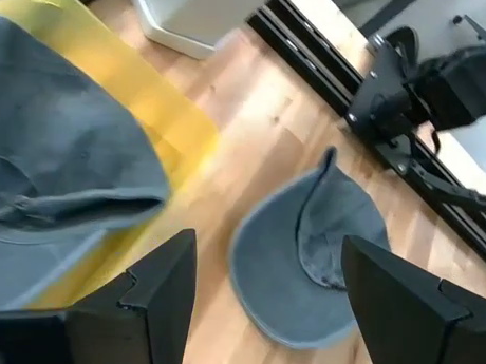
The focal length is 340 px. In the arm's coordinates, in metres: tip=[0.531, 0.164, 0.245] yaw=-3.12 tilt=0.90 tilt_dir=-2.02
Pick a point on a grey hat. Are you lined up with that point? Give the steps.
Grey hat: at (286, 245)
Spot straight below the gripper: (132, 311)
Error right in the image ≈ 0.152 m
Error up in the image ≈ 0.076 m
Image right, in the arm's axes = (cos(yaw), sin(yaw)) = (cos(-3.12), sin(-3.12)) = (-1.000, -0.022)
Image up, in the arm's axes = (-sin(yaw), cos(yaw)) = (0.022, -1.000)
Move = error right * image right + error up * image up = 0.152 * (-1.000, -0.022) + 0.076 * (0.022, -1.000) = (-0.150, -0.079) m
New position = tip + move = (0.531, 0.164) + (-0.150, -0.079) = (0.381, 0.085) m
Distance to move = sqrt((-0.150)^2 + (-0.079)^2) = 0.170 m
Lined up (within 0.02 m)? 0.170 >= 0.02, so no
